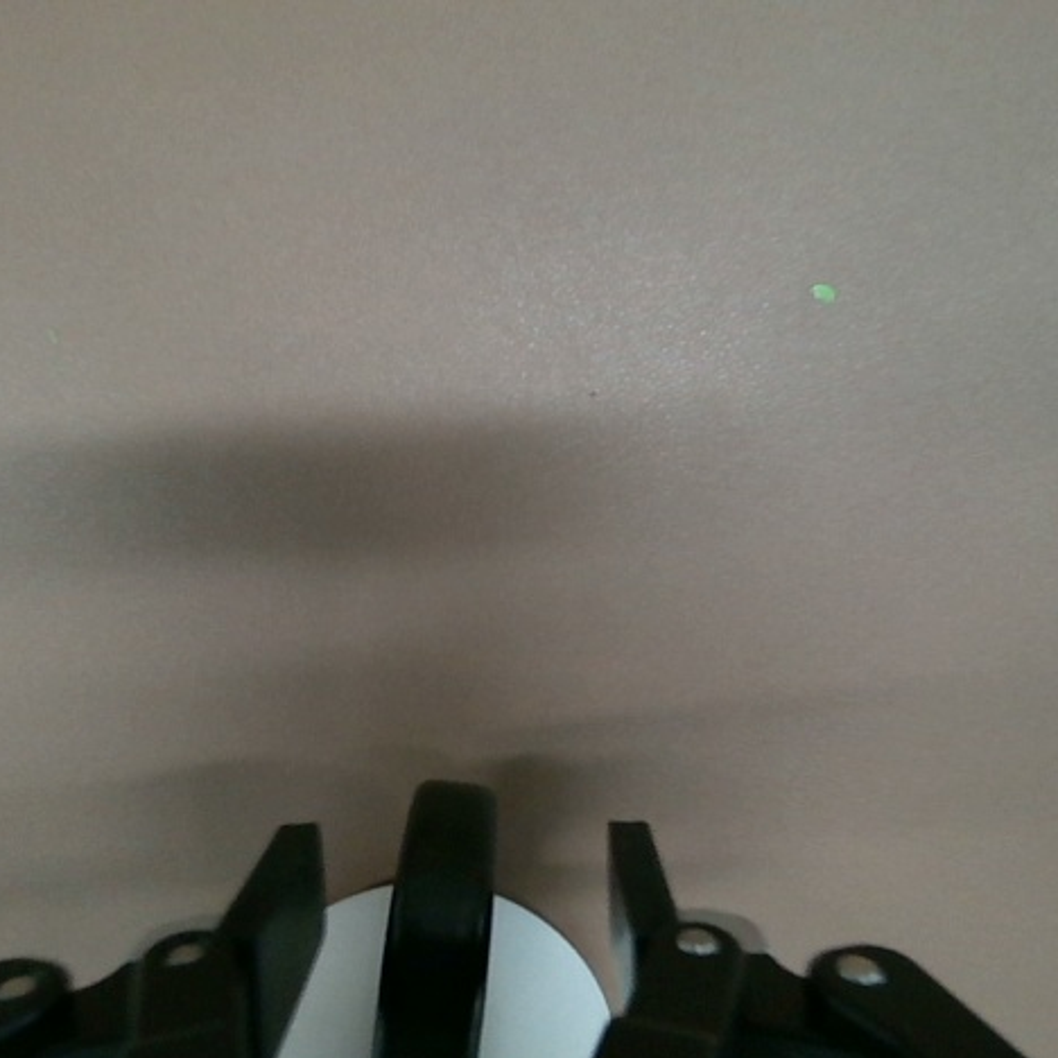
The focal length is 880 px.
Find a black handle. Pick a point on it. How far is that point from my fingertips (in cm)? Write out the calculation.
Where the fingertips would meet: at (463, 864), depth: about 16.4 cm
Black handle: at (441, 905), depth: about 14.7 cm
Ahead = object depth - fingertip depth = 14.7 - 16.4 = -1.7 cm
Right of the fingertips: about -0.3 cm
Down from the fingertips: about 0.1 cm
Straight-line distance = sqrt(ahead^2 + right^2 + down^2) = sqrt((-1.7)^2 + (-0.3)^2 + 0.1^2) = 1.7 cm
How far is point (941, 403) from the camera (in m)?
0.19
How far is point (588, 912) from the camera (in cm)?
20.2
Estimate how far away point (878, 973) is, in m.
0.10
